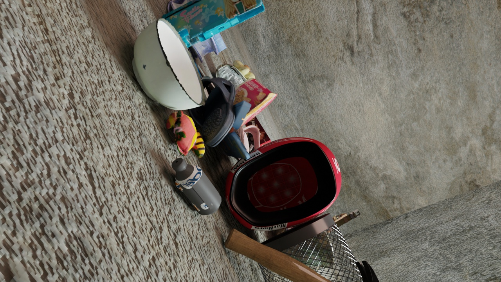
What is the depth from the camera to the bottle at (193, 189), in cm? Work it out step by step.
Edges: (173, 160), (216, 210)
Actual size across the line of sight ≈ 10.2 cm
Size in pixels = √((216 − 173)² + (210 − 160)²) = 66 px
Focal length ≈ 360 px
Distance = focal length × actual size / size in pixels = 360 × 10.2 / 66 = 55.6 cm
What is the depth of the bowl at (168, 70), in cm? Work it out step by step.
Edges: (149, 24), (191, 108)
Actual size across the line of sight ≈ 15.7 cm
Size in pixels = √((191 − 149)² + (108 − 24)²) = 94 px
Distance = focal length × actual size / size in pixels = 360 × 15.7 / 94 = 60.1 cm
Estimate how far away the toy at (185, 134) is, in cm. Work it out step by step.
Edges: (175, 111), (199, 157)
Actual size across the line of sight ≈ 8.9 cm
Size in pixels = √((199 − 175)² + (157 − 111)²) = 52 px
Distance = focal length × actual size / size in pixels = 360 × 8.9 / 52 = 61.6 cm
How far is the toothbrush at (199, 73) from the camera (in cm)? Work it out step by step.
Edges: (190, 48), (204, 103)
Actual size across the line of sight ≈ 14.4 cm
Size in pixels = √((204 − 190)² + (103 − 48)²) = 57 px
Distance = focal length × actual size / size in pixels = 360 × 14.4 / 57 = 90.9 cm
